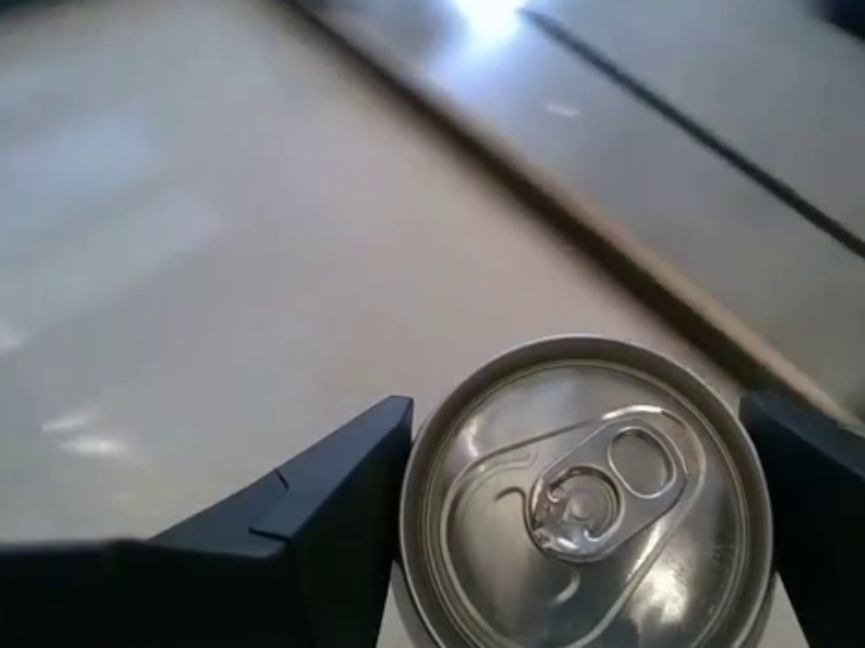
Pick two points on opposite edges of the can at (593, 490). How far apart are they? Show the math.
Physical span ≈ 5.5 cm
Endpoints: (403, 492), (766, 489)
Apparent span = √((766 - 403)² + (492 - 489)²) = 363 px
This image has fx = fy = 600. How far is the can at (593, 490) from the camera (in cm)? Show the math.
Depth = focal length × physical span / apparent span = 600 × 5.5 / 363 = 9.1 cm
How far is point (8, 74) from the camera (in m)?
0.478
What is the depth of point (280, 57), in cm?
54.2
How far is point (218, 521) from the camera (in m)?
0.062
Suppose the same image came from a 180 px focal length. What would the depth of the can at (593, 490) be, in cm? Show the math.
Depth = focal length × physical span / apparent span = 180 × 5.5 / 363 = 2.7 cm
